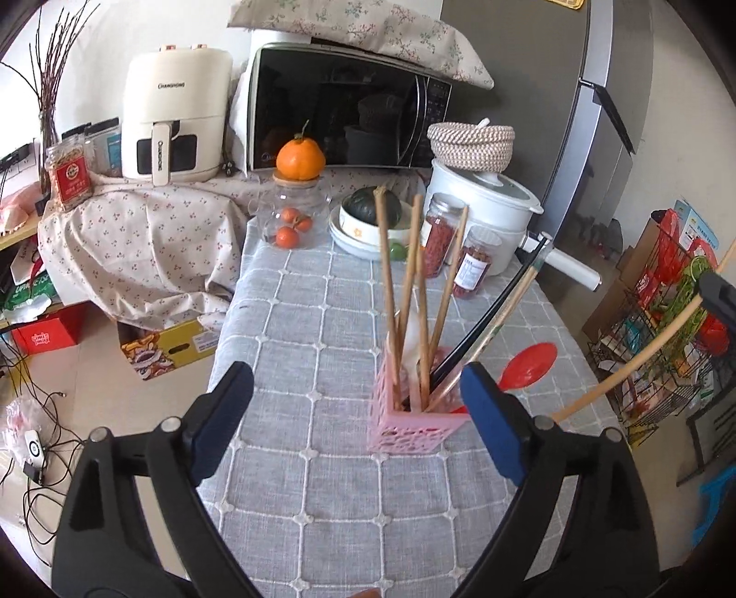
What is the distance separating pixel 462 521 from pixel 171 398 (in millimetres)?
630

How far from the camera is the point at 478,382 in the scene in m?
0.095

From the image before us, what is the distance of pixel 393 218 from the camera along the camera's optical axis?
48.3 centimetres

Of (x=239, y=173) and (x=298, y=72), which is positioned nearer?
(x=298, y=72)

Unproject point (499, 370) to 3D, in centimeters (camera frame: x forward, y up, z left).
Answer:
(35.3, -11.6, -20.4)

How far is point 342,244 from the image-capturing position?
19.53 inches

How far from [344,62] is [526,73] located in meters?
0.484

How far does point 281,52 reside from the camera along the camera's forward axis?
0.340 metres

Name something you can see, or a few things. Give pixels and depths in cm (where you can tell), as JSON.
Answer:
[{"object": "wire rack", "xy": [641, 382]}, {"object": "microwave", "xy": [341, 111], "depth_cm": 47.1}, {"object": "white pot", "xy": [488, 203], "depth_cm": 41.7}, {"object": "grey checked tablecloth", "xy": [322, 483], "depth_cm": 21.8}, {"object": "pink perforated utensil holder", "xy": [405, 421], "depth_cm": 19.9}, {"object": "dark squash", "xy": [370, 218]}]

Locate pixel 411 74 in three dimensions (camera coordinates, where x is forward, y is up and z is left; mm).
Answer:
(463, 453, -119)

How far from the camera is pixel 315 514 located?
0.191 m

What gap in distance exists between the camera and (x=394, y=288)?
0.461 metres

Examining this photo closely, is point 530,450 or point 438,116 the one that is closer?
point 530,450

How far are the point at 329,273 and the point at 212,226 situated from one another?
0.253 metres

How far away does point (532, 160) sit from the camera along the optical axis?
555 mm

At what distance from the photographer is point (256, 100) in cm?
38.3

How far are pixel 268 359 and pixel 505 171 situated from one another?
72.0 centimetres

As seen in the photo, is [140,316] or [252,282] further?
[140,316]
